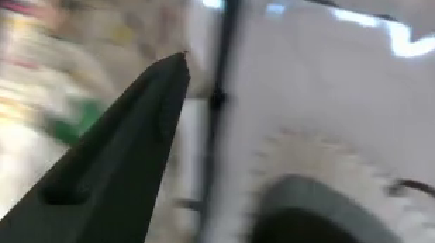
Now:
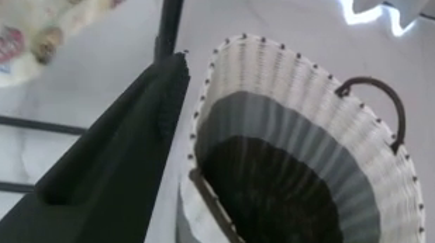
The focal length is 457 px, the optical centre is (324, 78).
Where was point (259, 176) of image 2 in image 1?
[308, 242]
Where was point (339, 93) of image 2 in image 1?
[390, 190]
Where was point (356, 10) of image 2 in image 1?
[411, 39]
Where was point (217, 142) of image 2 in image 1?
[263, 218]
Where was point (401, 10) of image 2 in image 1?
out of view
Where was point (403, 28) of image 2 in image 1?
out of view
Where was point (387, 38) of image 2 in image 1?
out of view
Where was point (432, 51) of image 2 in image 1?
out of view
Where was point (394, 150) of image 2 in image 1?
out of view
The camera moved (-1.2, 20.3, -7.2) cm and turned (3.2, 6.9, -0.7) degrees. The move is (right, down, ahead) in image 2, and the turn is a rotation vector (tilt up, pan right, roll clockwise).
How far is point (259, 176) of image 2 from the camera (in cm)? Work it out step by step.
In image 1: (308, 242)
Lens distortion: small
Without the rotation = (308, 242) rotated by (-3.2, -6.9, 0.7) degrees = (249, 273)
Disparity in y = 273 − 176 = 97 px
Pixels from centre = 273 − 78 = 195 px
Depth = (focal length × move down − pixels from centre × move ahead) ÷ disparity = (457 × 20.3 − 195 × (-7.2)) ÷ 97 = (9277.1 − (-1404)) ÷ 97 = 10681.1 ÷ 97 = 110.1 cm
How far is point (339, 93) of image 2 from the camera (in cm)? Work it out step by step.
In image 1: (390, 190)
Lens distortion: small
Without the rotation = (390, 190) rotated by (-3.2, -6.9, 0.7) degrees = (334, 217)
Disparity in y = 217 − 93 = 124 px
Pixels from centre = 217 − 78 = 139 px
Depth = (focal length × move down − pixels from centre × move ahead) ÷ disparity = (457 × 20.3 − 139 × (-7.2)) ÷ 124 = (9277.1 − (-1000.8)) ÷ 124 = 10277.9 ÷ 124 = 82.9 cm
